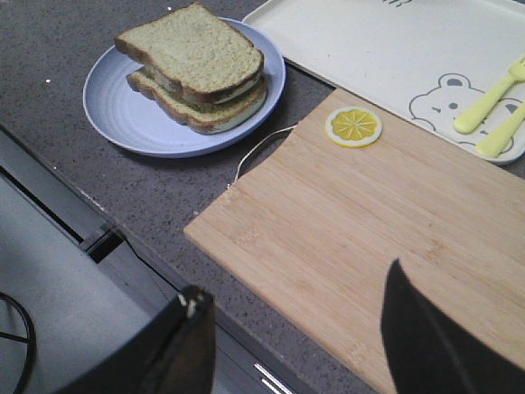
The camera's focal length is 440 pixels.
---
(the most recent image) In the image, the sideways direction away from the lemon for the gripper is left.
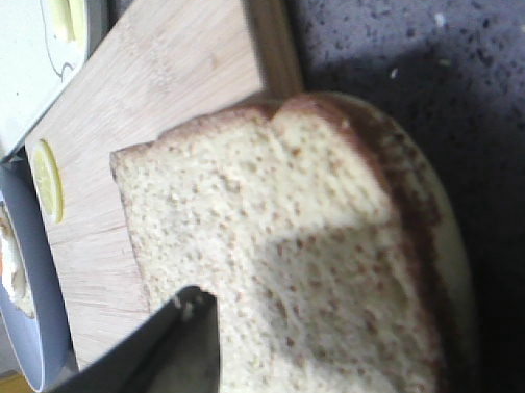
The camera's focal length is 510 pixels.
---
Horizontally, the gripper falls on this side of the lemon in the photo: right
